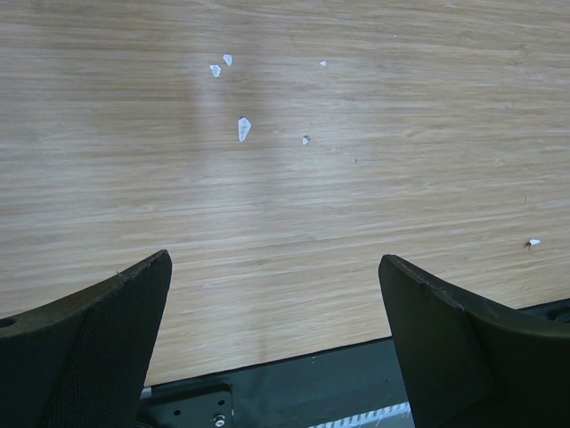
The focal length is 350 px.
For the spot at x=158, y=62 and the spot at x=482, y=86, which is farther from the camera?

spot at x=482, y=86

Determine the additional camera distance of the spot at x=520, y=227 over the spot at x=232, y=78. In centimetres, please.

13.8

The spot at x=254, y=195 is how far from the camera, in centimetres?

26.3

